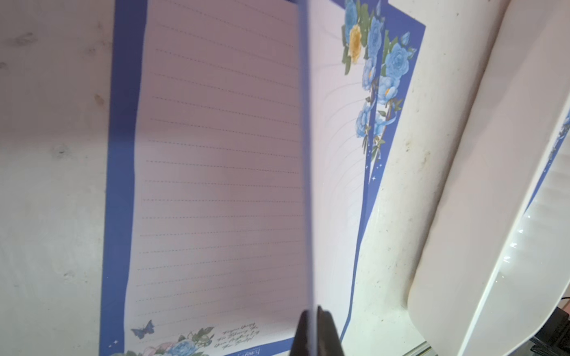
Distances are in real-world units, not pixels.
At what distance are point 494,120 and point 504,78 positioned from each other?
30 mm

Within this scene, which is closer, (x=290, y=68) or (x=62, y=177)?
(x=62, y=177)

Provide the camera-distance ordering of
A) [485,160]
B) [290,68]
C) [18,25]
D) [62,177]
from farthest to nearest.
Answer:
[485,160]
[290,68]
[62,177]
[18,25]

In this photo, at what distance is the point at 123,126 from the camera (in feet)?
0.410

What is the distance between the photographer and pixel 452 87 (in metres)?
0.203

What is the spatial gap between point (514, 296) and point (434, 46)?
1.160 ft

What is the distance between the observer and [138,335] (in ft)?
0.535

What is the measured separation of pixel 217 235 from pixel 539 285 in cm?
43.1

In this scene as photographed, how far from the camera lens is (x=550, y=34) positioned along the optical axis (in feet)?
0.535

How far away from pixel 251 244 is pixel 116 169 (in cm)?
8.2

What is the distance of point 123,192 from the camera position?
134mm

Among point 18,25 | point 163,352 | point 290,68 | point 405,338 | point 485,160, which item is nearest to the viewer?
point 18,25

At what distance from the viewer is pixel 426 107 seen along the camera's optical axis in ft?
0.649

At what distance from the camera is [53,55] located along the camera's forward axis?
0.109 meters

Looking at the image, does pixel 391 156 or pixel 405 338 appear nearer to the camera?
pixel 391 156

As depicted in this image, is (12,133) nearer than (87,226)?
Yes

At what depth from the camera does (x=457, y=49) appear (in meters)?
0.192

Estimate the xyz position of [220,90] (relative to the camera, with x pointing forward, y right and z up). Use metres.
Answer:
(0.135, -0.030, 0.040)

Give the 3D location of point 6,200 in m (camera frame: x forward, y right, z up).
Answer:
(0.119, -0.108, -0.008)

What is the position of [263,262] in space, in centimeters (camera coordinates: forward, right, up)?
(18.3, -1.3, -5.2)

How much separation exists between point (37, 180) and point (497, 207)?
0.263 metres

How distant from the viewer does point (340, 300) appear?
0.229m

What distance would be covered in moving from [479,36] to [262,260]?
228mm
